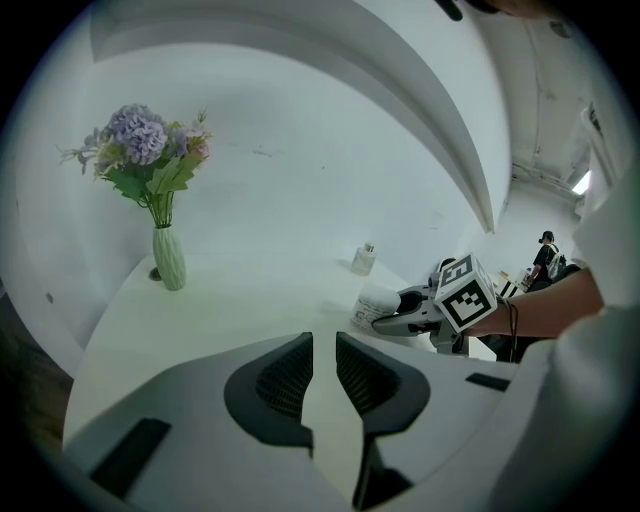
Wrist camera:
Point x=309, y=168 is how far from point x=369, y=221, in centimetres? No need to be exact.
~32cm
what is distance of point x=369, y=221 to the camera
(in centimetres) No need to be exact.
Approximately 59cm.
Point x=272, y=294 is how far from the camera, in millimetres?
About 312mm.
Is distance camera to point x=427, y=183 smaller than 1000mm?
yes
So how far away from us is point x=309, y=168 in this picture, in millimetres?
Looks like 396mm.
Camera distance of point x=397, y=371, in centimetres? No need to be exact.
Close to 5cm.
